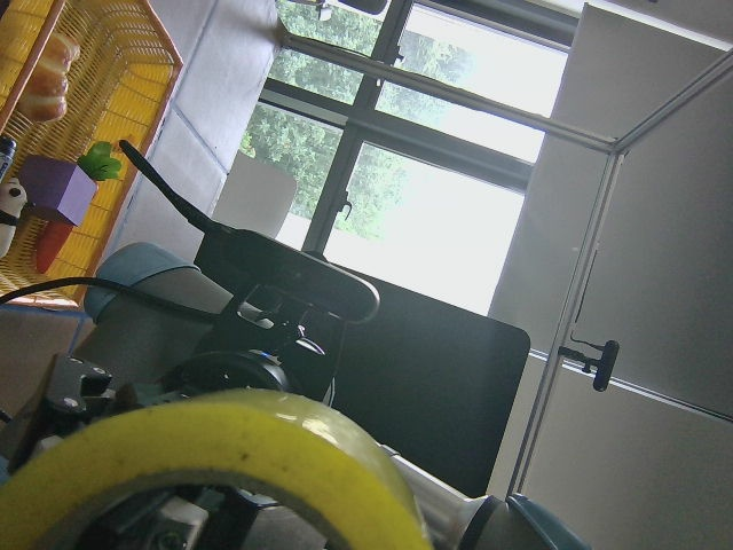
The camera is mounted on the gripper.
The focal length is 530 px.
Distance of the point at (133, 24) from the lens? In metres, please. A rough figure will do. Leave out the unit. 0.70
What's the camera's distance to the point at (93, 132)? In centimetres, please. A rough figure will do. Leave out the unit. 74
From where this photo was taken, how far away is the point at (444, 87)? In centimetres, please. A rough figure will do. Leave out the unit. 134
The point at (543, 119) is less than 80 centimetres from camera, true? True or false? False
